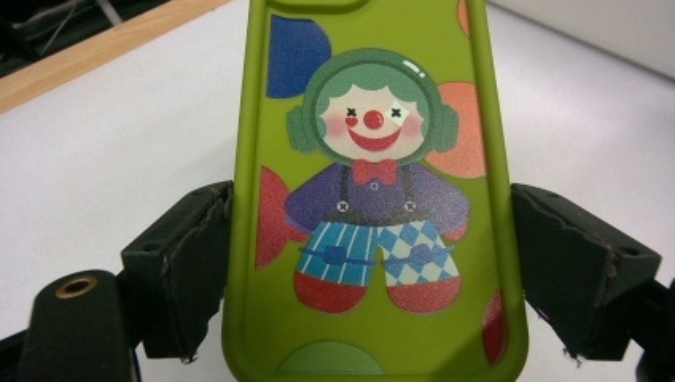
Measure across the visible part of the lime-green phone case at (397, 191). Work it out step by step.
Real size ≈ 6.8 cm
Edges: (234, 191), (508, 191)
Size in pixels = 508 - 234 = 274 px
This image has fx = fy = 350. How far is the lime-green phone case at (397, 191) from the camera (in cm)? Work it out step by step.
Distance = focal length * real size / size in pixels = 350 * 6.8 / 274 = 8.7 cm
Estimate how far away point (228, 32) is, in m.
0.305
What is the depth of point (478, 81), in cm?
9.4
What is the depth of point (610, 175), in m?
0.193
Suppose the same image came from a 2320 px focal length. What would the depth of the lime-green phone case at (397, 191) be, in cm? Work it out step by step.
Distance = focal length * real size / size in pixels = 2320 * 6.8 / 274 = 57.6 cm
